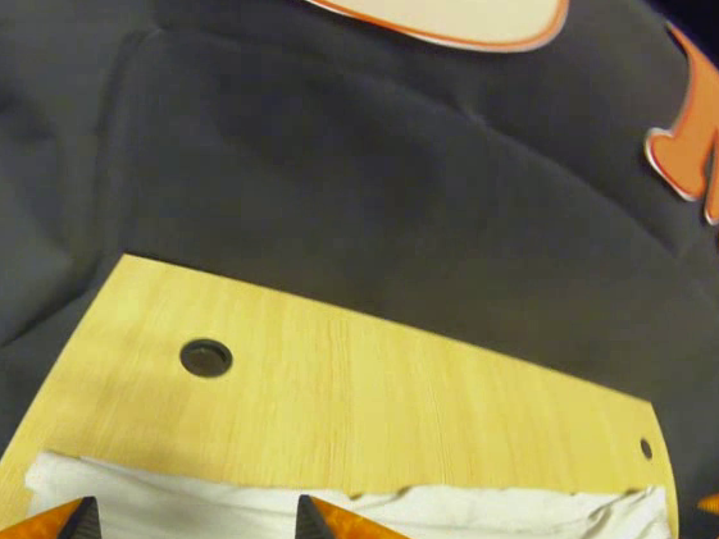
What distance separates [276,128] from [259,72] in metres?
0.069

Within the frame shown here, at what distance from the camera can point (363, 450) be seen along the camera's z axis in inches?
15.15

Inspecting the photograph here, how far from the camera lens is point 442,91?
1.159 ft

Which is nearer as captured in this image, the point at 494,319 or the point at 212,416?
the point at 212,416

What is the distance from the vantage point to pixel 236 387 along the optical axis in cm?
38.7

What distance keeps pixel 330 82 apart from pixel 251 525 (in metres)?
0.444

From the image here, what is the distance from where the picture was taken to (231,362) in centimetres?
41.2

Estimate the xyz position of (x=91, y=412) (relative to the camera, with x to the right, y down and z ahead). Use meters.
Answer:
(-0.232, 0.144, 0.284)

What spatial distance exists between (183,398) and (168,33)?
40.9 centimetres

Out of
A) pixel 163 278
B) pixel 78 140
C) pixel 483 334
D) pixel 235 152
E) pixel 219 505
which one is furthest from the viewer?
pixel 483 334

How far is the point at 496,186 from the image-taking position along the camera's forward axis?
41.8 cm

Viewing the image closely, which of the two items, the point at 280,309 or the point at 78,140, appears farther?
the point at 280,309

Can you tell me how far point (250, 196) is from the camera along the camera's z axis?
0.441 meters

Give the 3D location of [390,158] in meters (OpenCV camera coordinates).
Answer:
(0.039, -0.127, 0.409)

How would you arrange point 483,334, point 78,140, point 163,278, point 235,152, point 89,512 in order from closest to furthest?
1. point 89,512
2. point 78,140
3. point 235,152
4. point 163,278
5. point 483,334

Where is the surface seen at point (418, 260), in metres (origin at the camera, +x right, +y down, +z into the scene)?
(0.073, -0.014, 0.498)

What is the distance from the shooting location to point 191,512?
24.7 centimetres

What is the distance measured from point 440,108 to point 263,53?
0.555ft

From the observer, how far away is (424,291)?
0.534m

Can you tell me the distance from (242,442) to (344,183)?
1.024 ft

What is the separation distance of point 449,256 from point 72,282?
0.447 metres

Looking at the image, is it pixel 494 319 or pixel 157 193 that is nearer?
pixel 157 193

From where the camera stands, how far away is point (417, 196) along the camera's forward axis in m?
0.437
